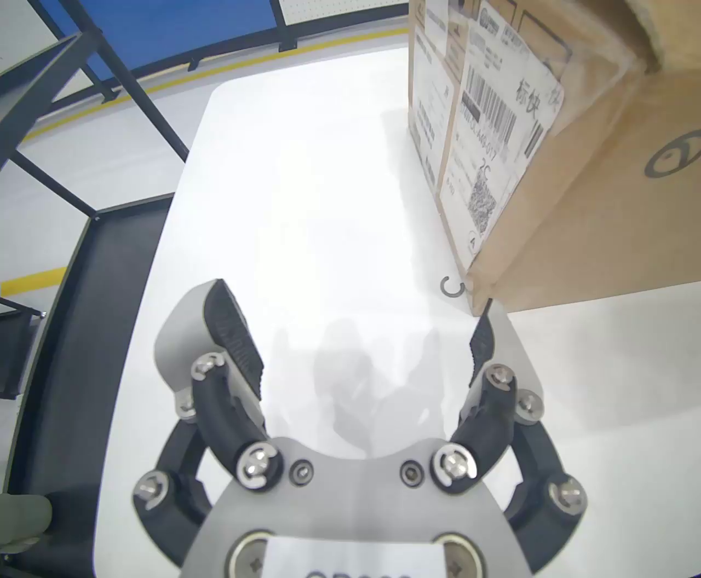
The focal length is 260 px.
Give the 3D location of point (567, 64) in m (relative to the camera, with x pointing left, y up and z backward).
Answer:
(-0.063, 0.067, -0.070)

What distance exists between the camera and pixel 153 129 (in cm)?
154.0

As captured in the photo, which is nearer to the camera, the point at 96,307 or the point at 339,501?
the point at 339,501

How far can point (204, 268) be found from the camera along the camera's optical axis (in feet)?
0.799

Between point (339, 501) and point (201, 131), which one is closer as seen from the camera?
point (339, 501)

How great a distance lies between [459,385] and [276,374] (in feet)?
0.427

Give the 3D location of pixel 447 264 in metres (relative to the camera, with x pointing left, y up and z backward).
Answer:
(-0.075, 0.021, -0.215)

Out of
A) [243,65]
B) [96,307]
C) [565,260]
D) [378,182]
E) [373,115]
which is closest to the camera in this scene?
[565,260]

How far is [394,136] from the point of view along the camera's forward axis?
287 mm

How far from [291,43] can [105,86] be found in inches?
56.41

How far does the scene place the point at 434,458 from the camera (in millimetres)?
56

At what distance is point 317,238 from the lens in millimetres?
242

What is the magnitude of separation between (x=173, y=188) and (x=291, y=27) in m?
1.464

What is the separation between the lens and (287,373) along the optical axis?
19.3cm

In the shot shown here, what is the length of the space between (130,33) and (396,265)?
2.693 meters

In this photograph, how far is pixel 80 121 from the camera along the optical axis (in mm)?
1761

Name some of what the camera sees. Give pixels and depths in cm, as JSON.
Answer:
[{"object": "small metal C-shaped clip", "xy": [452, 286], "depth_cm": 20.6}]

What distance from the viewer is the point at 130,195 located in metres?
1.286
